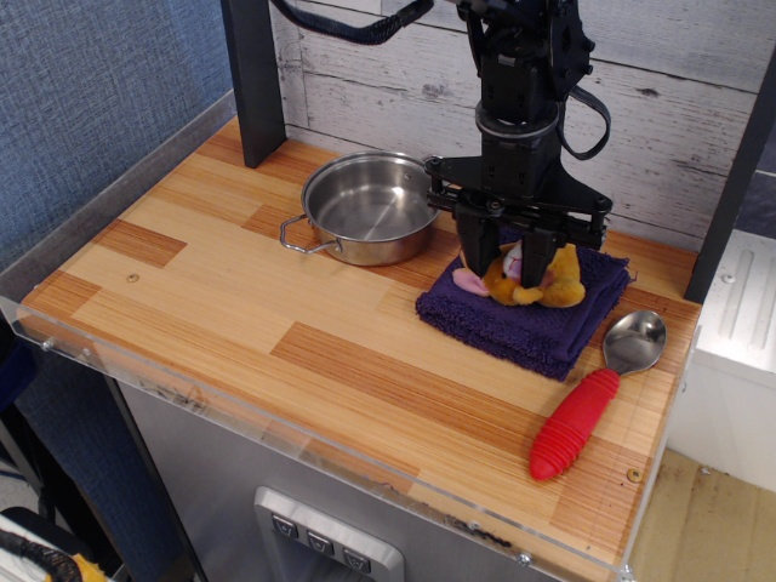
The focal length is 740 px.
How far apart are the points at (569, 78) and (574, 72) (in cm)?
0.5
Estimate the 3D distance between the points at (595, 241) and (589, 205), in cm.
2.2
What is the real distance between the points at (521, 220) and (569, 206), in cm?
3.2
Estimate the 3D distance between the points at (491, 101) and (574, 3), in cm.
5.8
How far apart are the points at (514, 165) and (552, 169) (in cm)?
3.8
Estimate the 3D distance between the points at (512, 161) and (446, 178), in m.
0.05
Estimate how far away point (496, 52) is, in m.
0.33
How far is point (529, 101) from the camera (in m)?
0.34
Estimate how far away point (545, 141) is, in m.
0.37
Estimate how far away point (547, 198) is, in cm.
38.0
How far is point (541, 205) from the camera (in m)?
0.38
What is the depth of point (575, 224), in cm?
39.1
